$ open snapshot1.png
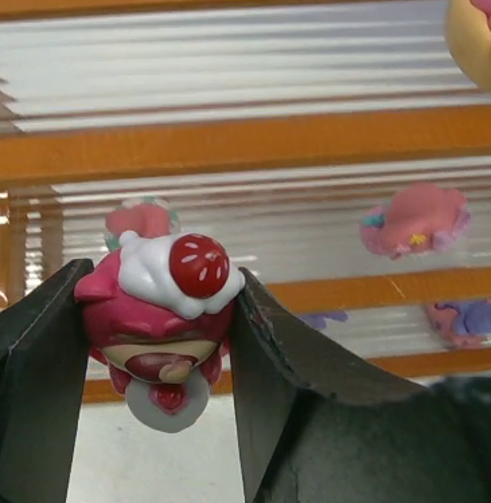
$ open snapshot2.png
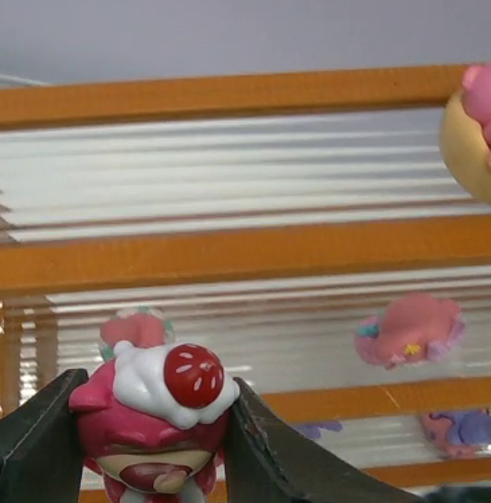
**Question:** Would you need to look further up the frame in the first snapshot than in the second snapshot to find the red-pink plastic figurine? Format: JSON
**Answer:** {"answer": "yes"}

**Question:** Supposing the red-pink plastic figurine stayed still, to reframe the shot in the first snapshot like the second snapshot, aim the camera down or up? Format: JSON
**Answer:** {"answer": "up"}

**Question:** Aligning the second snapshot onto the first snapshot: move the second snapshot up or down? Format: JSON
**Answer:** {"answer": "up"}

